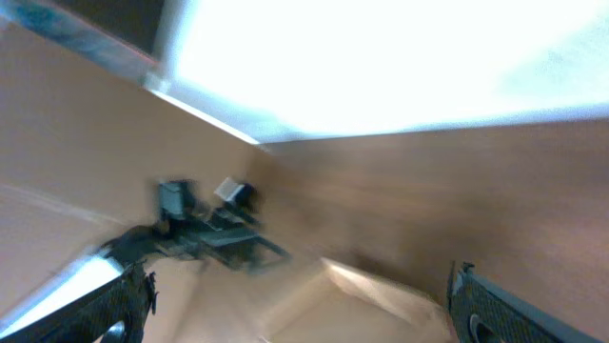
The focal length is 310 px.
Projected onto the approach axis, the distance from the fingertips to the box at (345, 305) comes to 24.0 cm.
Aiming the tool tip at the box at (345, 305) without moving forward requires 5.9 cm right and 27.6 cm down.
